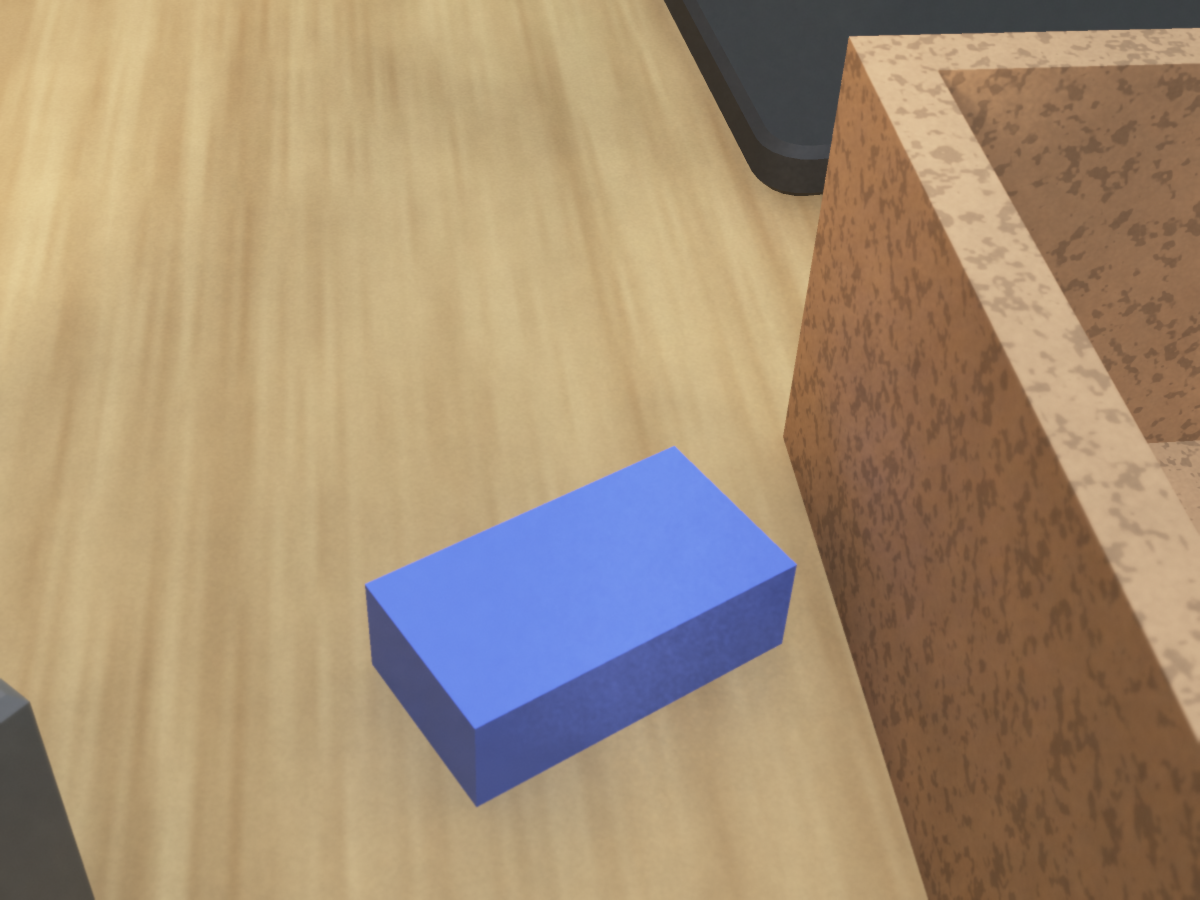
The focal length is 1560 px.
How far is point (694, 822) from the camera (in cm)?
21.0
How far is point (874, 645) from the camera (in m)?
0.220
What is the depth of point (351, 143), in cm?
32.9
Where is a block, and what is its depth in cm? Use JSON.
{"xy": [576, 620], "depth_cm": 21.2}
